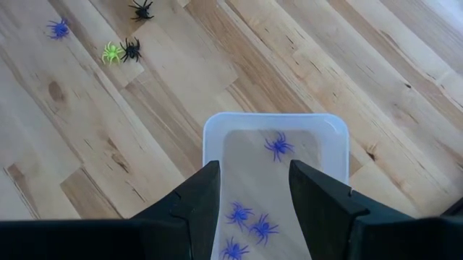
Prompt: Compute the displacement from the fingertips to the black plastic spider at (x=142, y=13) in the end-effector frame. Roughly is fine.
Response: left: 134 mm, up: 91 mm, forward: 241 mm

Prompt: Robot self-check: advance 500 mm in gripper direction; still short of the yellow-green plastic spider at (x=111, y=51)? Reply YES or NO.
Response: NO

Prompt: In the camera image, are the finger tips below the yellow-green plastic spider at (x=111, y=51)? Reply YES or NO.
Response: YES

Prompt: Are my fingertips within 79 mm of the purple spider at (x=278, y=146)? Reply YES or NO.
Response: NO

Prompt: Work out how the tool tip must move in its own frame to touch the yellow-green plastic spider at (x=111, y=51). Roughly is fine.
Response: left: 173 mm, up: 45 mm, forward: 223 mm

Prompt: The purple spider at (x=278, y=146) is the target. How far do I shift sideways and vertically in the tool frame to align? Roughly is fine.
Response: right: 38 mm, down: 57 mm

